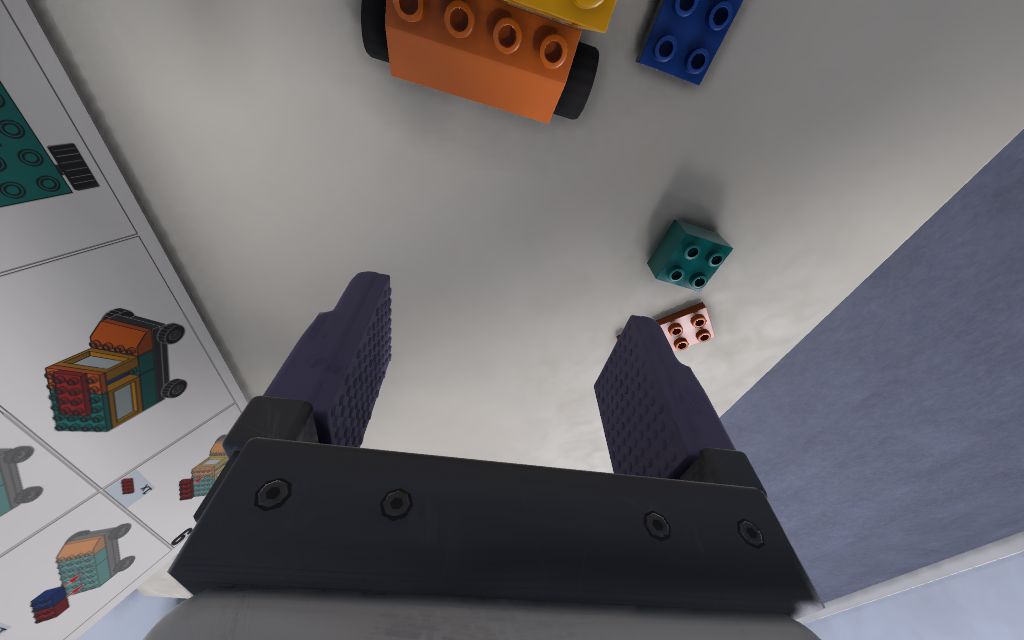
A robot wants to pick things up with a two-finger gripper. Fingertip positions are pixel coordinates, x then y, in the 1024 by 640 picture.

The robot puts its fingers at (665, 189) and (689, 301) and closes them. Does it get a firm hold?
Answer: Yes

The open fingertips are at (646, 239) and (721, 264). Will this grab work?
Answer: Yes

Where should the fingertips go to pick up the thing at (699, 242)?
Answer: [[636, 224], [725, 276]]

